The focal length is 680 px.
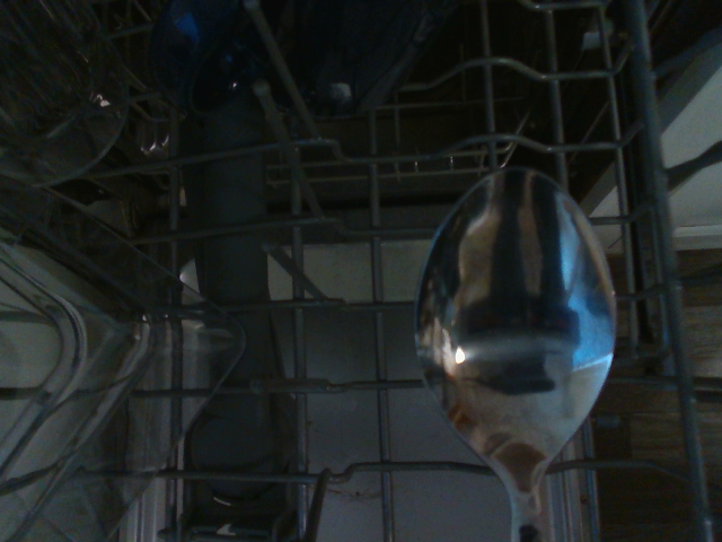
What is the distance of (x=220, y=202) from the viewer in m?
0.266

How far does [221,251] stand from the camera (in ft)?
0.871

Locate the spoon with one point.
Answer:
[516, 340]
